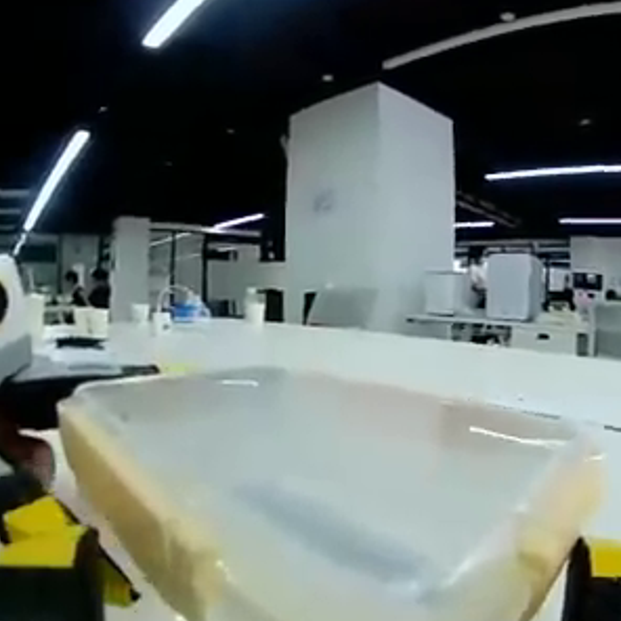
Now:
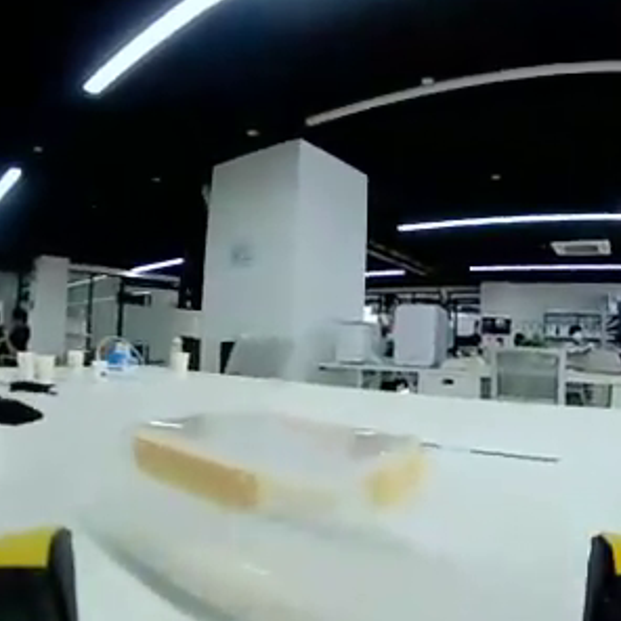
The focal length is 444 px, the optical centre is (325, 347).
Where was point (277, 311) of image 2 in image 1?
[363, 261]
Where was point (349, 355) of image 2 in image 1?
[438, 307]
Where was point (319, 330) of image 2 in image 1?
[407, 280]
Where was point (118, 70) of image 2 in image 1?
[176, 22]
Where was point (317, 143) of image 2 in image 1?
[397, 87]
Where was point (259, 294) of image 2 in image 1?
[342, 244]
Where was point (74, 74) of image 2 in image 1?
[130, 31]
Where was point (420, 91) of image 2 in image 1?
[501, 28]
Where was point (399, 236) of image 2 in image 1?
[487, 185]
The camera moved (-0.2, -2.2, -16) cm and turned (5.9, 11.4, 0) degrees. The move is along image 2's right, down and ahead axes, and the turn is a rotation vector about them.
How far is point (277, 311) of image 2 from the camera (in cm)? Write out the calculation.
In image 1: (363, 261)
Lens distortion: small
With the camera's turn undone = (363, 261) rotated by (-5.9, -11.4, 0) degrees = (274, 308)
Parallax in x = 274 - 277 = -3 px, too small to triangulate
Depth by eye ≈ 334.9 cm
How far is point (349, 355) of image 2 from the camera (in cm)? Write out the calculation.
In image 1: (438, 307)
Lens distortion: small
With the camera's turn undone = (438, 307) rotated by (-5.9, -11.4, 0) degrees = (347, 353)
Parallax in x = 347 - 349 = -2 px, too small to triangulate
Depth by eye ≈ 313.7 cm
